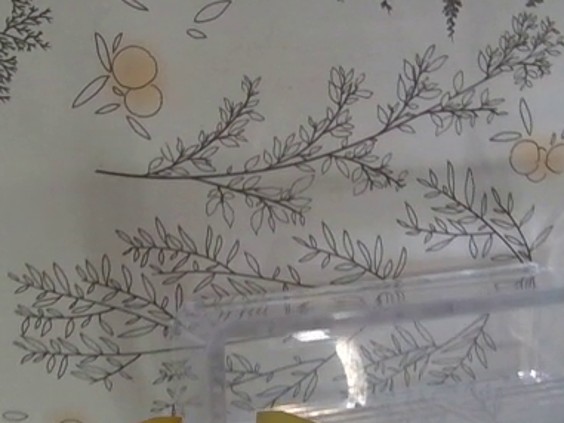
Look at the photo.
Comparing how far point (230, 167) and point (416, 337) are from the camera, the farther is point (416, 337).
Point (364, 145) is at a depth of 15.0cm.
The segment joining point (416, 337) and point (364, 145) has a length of 5.7cm.
